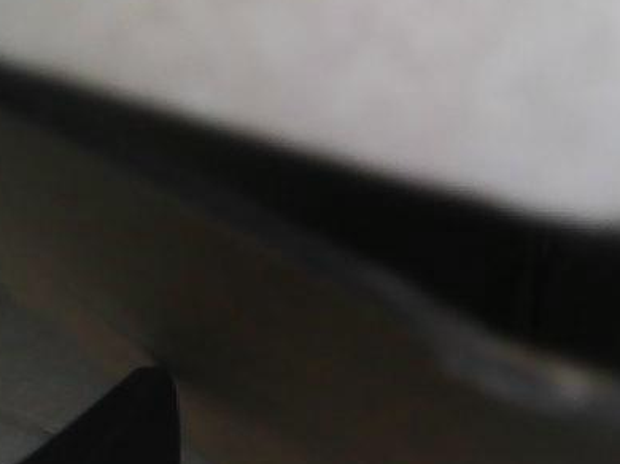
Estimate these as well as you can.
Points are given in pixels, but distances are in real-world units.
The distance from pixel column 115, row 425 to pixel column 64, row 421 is 5.2 inches.
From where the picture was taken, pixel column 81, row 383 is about 8.9 inches away.
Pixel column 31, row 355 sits 9.1 inches from the camera.
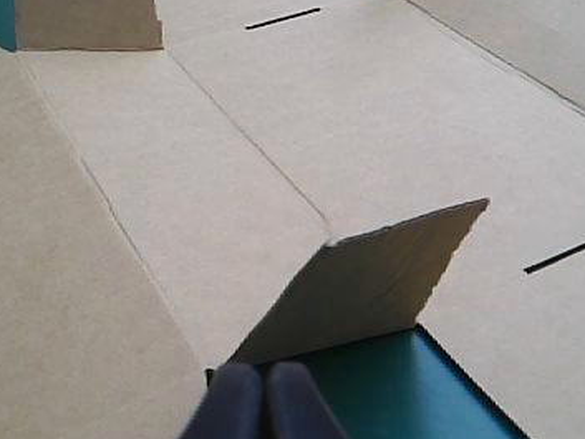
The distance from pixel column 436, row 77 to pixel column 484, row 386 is 9.5 inches.
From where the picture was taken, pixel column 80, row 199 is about 16.6 inches away.
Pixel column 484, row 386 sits 13.1 inches from the camera.
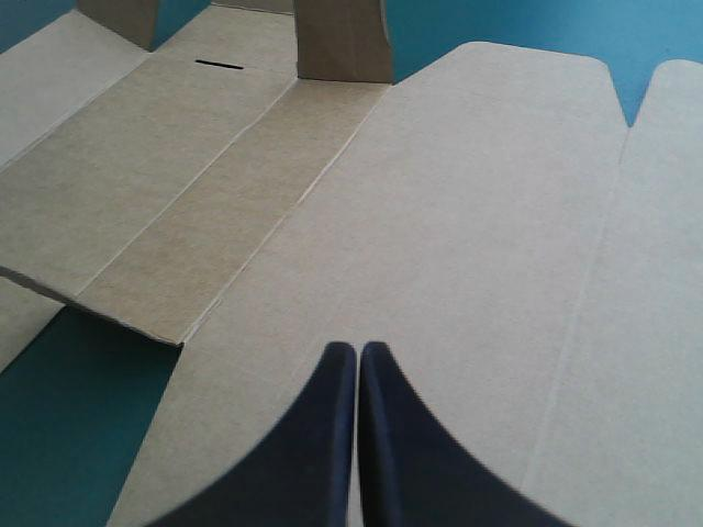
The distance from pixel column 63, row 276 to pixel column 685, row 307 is 14.5 inches.
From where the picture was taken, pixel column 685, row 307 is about 11.3 inches away.
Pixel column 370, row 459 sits 3.3 inches from the camera.
